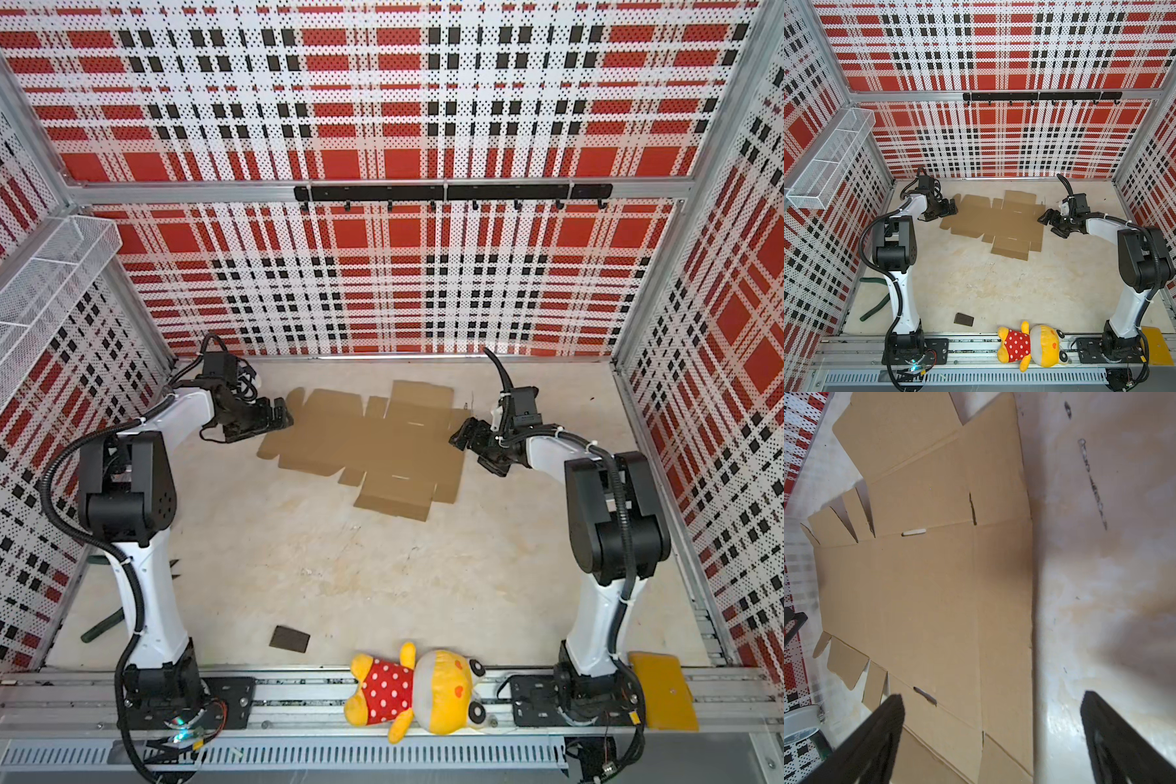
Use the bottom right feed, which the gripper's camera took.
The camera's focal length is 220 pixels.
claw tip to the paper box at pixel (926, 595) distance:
122 mm
